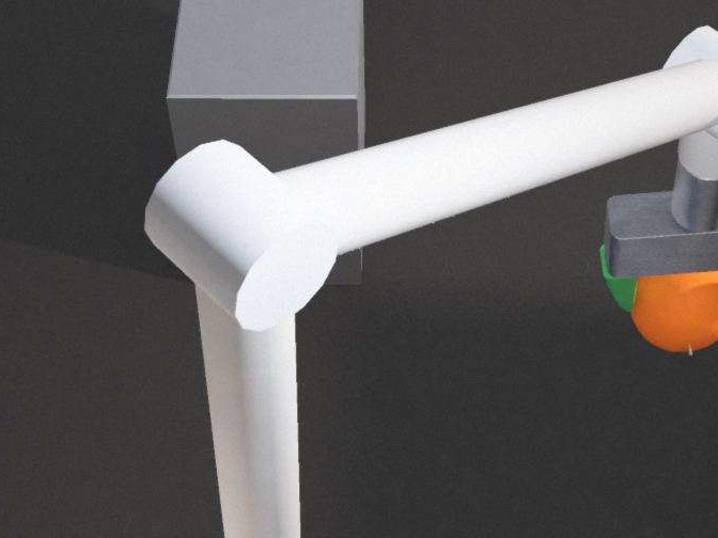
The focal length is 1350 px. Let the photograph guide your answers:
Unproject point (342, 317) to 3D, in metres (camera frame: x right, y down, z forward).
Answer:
(-0.031, 0.091, 2.524)

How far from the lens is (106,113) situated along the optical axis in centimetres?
285.2

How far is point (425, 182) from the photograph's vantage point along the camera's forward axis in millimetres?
637

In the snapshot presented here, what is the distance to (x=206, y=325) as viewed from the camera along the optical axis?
2.002ft

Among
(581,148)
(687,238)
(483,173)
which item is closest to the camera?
(483,173)

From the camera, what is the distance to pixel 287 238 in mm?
550

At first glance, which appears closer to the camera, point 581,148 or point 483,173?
point 483,173

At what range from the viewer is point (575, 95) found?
0.75 m

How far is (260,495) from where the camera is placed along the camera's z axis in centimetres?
71.4

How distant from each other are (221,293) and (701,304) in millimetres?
613

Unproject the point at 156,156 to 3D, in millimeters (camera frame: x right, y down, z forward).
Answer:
(-415, -231, 2777)

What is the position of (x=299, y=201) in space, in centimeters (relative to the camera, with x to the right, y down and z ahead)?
(-2.5, -2.9, 57.1)

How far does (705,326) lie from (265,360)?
1.841 feet

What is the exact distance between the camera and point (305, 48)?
2.23 meters

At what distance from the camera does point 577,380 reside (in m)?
2.43

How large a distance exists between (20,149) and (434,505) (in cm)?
116.3

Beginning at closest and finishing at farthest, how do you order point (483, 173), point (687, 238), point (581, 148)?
point (483, 173) → point (581, 148) → point (687, 238)

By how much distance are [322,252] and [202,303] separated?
63 millimetres

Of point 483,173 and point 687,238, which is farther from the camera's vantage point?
point 687,238

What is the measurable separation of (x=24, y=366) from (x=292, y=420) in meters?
1.88

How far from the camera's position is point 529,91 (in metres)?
2.87

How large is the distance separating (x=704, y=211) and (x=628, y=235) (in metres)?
0.06
